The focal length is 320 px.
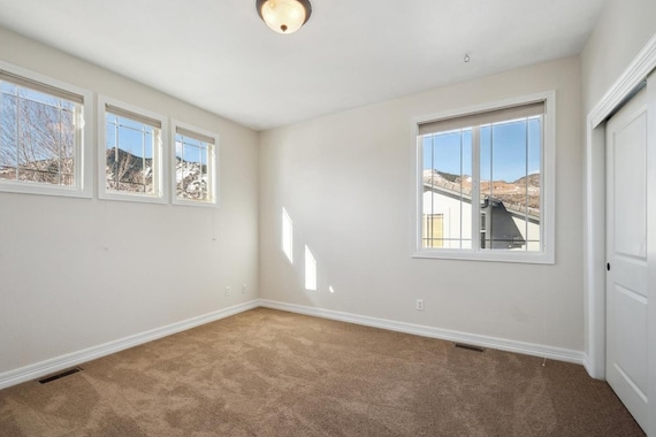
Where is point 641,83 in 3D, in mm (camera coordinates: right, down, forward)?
(1830, -789, 1963)

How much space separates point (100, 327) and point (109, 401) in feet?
3.55

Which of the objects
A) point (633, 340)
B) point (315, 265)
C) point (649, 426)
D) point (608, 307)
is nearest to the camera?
point (649, 426)

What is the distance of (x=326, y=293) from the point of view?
4402mm

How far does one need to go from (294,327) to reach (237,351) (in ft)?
3.09

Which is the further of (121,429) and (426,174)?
(426,174)

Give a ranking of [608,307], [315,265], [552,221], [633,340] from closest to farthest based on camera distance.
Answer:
[633,340]
[608,307]
[552,221]
[315,265]

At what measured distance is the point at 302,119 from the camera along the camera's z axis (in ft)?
15.2

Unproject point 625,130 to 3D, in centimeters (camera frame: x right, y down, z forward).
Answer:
(204, -60, 229)

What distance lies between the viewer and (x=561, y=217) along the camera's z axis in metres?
3.07

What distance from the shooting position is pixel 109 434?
6.07 ft

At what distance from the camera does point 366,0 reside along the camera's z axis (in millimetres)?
2289

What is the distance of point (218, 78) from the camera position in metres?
3.38

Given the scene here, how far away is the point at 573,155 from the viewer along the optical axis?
304 centimetres

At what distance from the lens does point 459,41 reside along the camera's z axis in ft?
9.26

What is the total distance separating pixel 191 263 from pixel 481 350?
3.46 meters

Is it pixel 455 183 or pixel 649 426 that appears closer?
pixel 649 426

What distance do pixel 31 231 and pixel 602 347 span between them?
481 cm

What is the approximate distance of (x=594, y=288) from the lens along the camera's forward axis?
2664 mm

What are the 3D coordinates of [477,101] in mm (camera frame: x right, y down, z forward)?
(1585, -1245, 3508)

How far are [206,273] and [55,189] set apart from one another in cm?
191

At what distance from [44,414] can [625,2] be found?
15.0 feet

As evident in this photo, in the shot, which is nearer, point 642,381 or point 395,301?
point 642,381
